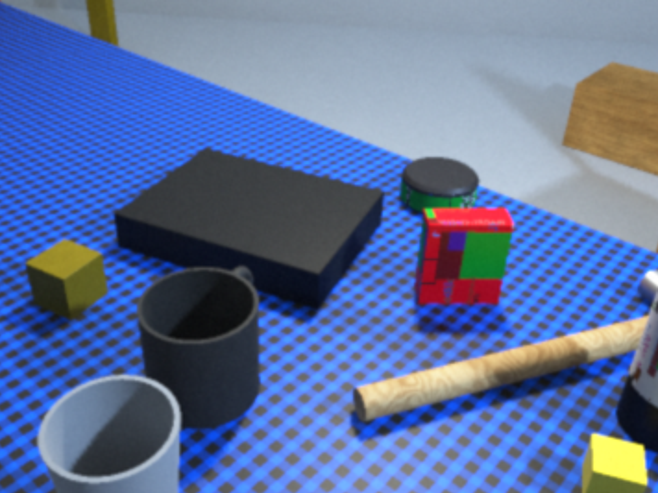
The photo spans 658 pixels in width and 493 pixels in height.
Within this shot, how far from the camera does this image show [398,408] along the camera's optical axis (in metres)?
0.513

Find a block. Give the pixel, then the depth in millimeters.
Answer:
[67,279], 576 millimeters

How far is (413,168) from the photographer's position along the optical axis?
77.9 centimetres

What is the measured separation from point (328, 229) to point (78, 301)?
9.12 inches

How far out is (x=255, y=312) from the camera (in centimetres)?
49.0

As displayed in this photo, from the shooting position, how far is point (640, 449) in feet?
1.538

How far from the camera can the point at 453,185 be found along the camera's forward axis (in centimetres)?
75.1

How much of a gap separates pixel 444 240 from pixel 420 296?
2.41 inches

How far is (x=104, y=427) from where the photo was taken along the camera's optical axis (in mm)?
398

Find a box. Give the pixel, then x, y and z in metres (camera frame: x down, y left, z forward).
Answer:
(254,224), at (-0.021, 0.071, 0.661)

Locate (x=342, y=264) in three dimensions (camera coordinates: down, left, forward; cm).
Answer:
(1.7, -1.3, 65.6)

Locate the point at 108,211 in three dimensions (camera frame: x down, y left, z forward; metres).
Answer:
(-0.038, 0.239, 0.747)

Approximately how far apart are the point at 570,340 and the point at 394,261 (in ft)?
0.618

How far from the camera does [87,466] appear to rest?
0.399 m

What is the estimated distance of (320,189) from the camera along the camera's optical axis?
72.2cm
